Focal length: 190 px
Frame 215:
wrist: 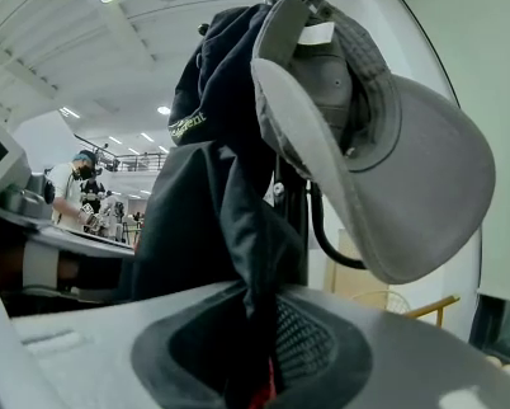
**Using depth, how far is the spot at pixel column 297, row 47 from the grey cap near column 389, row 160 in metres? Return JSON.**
{"estimate_m": 0.123}

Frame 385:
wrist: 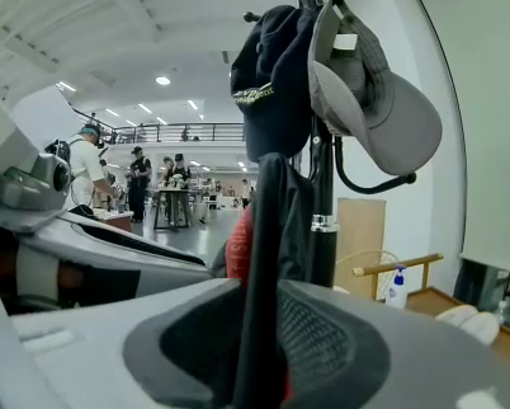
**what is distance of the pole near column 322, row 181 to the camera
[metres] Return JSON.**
{"estimate_m": 0.265}

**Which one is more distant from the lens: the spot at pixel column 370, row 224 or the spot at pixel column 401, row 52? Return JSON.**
{"estimate": "spot at pixel column 370, row 224"}

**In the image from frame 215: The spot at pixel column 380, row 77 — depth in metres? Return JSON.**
{"estimate_m": 0.133}

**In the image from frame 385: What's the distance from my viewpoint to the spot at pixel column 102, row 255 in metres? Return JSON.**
{"estimate_m": 0.069}

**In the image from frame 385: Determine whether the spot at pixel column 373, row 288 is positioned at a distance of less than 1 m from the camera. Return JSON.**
{"estimate": true}

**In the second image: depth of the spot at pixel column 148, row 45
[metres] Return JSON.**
{"estimate_m": 1.635}

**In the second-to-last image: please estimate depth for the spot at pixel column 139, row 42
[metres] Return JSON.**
{"estimate_m": 1.434}

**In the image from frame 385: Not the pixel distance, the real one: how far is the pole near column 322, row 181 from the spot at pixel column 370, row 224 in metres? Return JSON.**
{"estimate_m": 1.041}

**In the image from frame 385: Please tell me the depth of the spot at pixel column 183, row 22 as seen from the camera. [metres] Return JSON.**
{"estimate_m": 1.494}

